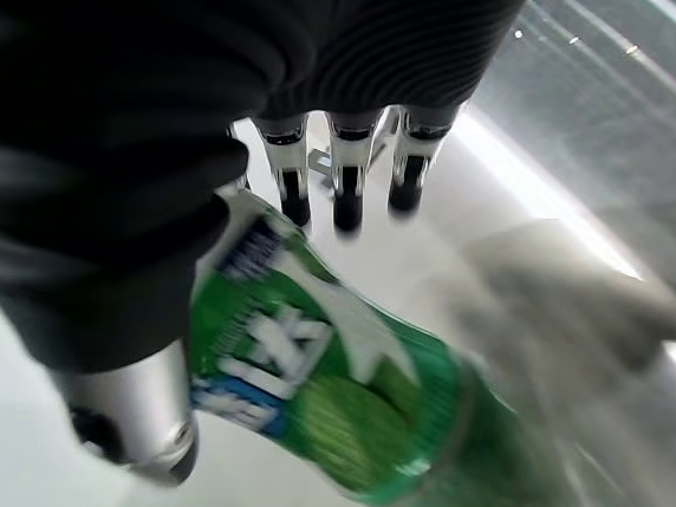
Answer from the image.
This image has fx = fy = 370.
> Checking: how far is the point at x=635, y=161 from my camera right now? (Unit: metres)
0.244 m
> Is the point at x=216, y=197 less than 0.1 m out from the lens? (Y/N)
Y
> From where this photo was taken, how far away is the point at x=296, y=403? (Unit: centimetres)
8.8 cm
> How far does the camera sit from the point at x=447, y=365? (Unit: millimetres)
100 mm
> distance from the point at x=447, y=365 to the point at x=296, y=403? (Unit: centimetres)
4.2 cm
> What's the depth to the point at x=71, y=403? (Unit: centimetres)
6.3 cm
